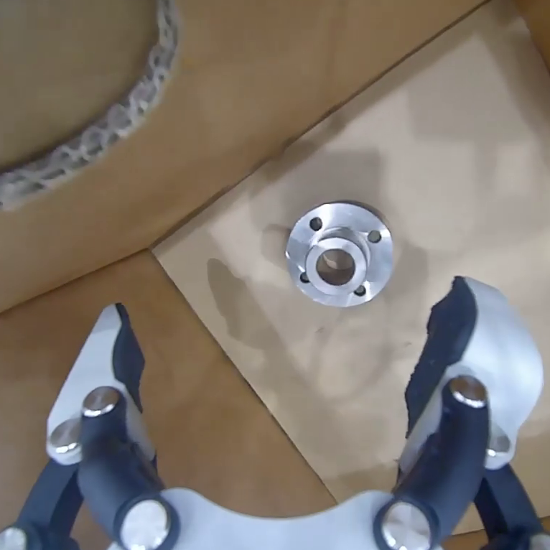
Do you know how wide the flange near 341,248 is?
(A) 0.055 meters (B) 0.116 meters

A

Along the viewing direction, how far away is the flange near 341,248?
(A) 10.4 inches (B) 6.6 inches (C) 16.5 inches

B

